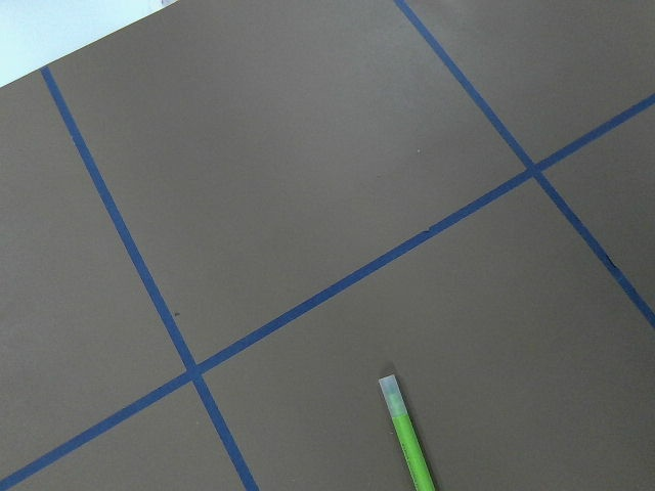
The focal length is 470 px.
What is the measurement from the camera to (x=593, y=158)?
0.508 metres

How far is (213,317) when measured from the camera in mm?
467

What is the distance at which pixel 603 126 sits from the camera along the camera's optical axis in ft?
1.700

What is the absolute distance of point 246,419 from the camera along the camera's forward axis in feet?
1.444

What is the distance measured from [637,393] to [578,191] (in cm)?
20.4

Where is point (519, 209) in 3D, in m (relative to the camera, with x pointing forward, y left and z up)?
(0.493, -0.199, 0.040)

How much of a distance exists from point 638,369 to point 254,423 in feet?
1.195

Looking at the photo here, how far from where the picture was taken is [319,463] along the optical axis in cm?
42.9

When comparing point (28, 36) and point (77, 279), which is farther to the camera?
point (28, 36)

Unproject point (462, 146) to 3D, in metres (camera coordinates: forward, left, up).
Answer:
(0.514, -0.145, 0.109)

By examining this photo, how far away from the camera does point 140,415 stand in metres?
0.442

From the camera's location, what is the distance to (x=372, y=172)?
0.508 m

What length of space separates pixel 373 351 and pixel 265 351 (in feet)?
0.339

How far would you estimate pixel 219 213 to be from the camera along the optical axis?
19.59 inches

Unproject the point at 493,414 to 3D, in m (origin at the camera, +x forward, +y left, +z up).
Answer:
(0.438, -0.153, -0.154)

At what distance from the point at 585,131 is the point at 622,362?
245 millimetres

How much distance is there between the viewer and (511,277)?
18.63 inches

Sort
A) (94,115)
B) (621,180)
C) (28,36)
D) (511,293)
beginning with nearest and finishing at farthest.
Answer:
(511,293), (621,180), (94,115), (28,36)

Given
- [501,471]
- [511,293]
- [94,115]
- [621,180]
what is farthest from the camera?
[94,115]

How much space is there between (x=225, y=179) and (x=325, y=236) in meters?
0.125

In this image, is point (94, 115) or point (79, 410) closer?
point (79, 410)

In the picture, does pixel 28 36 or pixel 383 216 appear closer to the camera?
pixel 383 216

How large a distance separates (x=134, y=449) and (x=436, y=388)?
0.932ft
